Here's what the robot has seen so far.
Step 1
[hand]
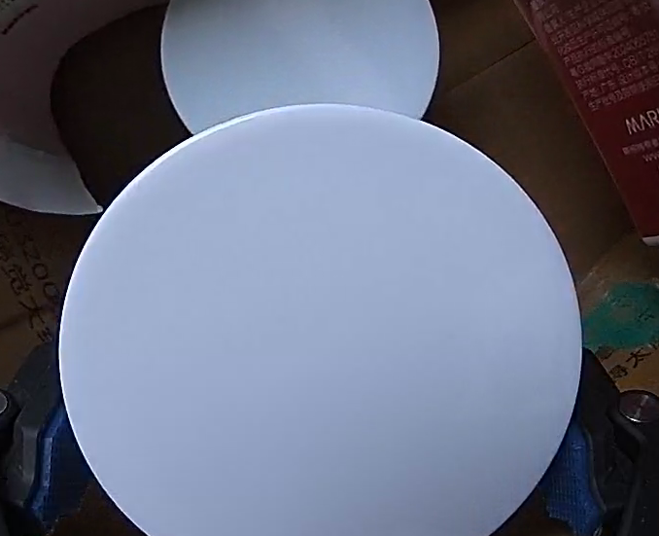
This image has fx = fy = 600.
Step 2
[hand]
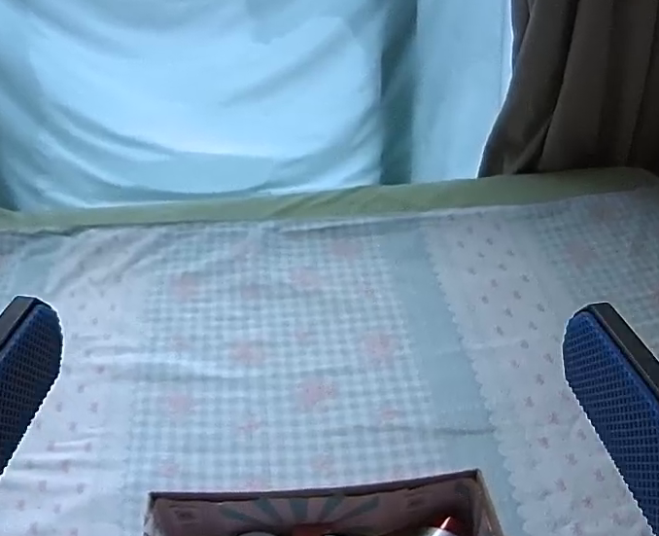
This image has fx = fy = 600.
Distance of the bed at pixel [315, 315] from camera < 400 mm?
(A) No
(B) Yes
(A)
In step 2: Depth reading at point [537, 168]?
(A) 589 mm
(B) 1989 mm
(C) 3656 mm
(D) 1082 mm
(D)
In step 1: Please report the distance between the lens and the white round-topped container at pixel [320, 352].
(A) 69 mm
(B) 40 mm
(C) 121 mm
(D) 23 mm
(A)
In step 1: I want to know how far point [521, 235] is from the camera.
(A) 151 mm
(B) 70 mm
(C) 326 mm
(B)
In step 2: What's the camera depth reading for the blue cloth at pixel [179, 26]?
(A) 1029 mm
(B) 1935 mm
(A)
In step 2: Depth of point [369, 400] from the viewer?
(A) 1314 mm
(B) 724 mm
(B)
